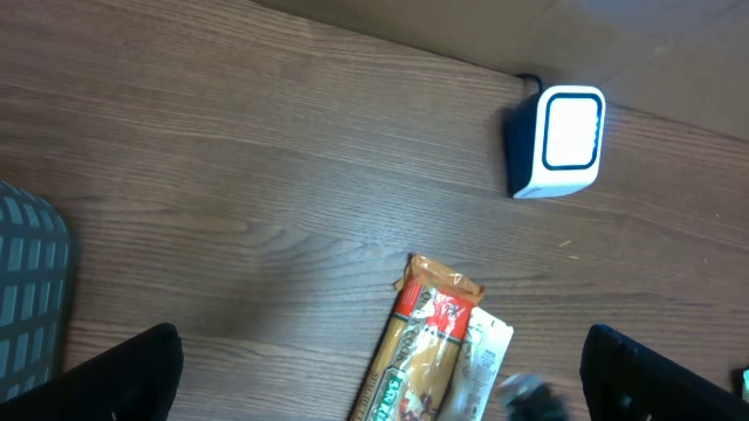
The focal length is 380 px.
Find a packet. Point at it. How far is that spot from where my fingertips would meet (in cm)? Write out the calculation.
Where the fingertips would meet: pixel (372, 346), depth ≈ 9.5 cm
Packet: pixel (402, 393), depth ≈ 39.6 cm
Ahead = object depth - fingertip depth = 39.6 - 9.5 = 30.1 cm
Right of the fingertips ≈ 2.7 cm
Down from the fingertips ≈ 15.6 cm
Distance = √(ahead² + right² + down²) = √(30.1² + 2.7² + 15.6²) = 34.0 cm
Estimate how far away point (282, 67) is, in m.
0.448
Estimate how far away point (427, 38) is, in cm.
47.1
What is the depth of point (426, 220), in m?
0.460
